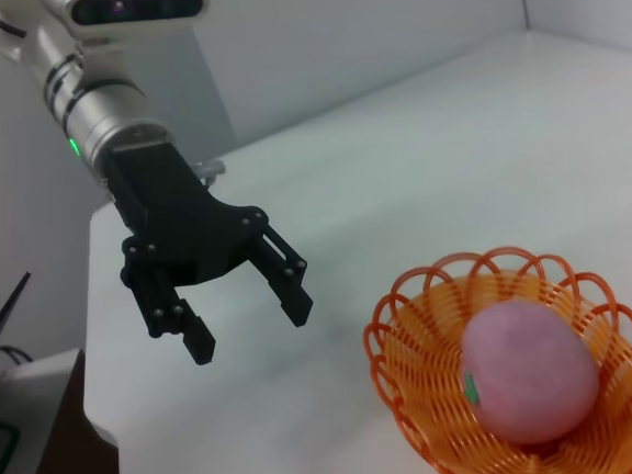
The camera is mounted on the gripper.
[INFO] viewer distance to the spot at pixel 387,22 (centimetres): 78.6
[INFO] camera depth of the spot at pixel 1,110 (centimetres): 95.0
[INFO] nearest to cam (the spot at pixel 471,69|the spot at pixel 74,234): spot at pixel 471,69
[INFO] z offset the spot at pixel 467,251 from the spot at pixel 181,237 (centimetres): 12.0
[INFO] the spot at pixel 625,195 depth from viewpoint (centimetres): 45.5
